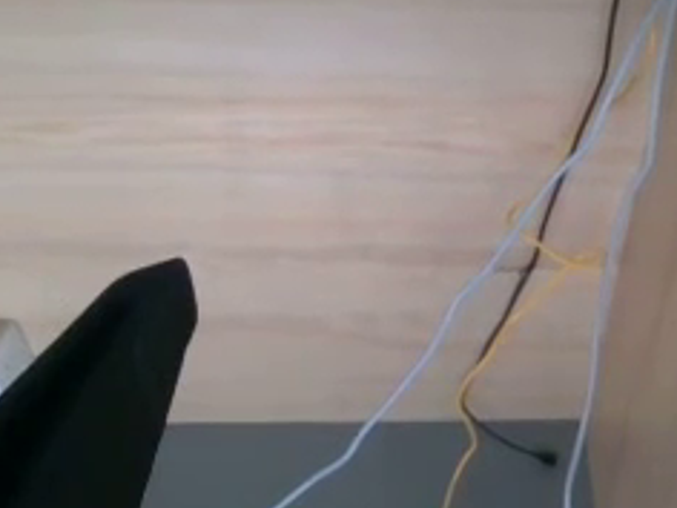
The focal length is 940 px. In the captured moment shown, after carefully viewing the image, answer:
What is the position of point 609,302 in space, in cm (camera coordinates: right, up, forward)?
(32.8, -6.0, 112.5)

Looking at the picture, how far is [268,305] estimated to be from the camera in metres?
1.196

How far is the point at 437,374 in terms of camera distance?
1256 millimetres

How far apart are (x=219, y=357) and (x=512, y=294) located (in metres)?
0.390

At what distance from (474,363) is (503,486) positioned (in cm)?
17.1

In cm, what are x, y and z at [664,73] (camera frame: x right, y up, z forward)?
(30.5, 16.8, 88.1)

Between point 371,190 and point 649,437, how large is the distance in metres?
0.391

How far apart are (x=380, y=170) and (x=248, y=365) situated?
1.220 ft

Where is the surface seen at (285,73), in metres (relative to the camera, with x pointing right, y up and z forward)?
(-0.044, 0.170, 0.963)

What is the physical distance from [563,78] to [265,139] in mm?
308

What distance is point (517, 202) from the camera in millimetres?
1044

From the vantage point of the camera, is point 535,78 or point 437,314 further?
point 437,314

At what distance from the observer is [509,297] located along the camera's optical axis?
1138 mm

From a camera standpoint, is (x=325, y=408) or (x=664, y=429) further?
(x=325, y=408)

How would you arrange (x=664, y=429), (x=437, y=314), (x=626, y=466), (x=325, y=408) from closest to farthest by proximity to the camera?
(x=664, y=429) → (x=626, y=466) → (x=437, y=314) → (x=325, y=408)

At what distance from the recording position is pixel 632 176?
99.0 cm

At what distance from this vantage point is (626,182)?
3.274ft

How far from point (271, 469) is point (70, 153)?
19.50 inches

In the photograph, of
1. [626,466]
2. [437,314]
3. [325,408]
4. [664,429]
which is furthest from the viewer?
[325,408]

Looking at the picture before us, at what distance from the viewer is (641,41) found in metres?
0.854

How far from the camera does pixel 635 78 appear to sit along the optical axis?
885 millimetres

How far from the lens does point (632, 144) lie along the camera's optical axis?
96.1cm

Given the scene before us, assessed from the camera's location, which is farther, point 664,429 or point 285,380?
point 285,380
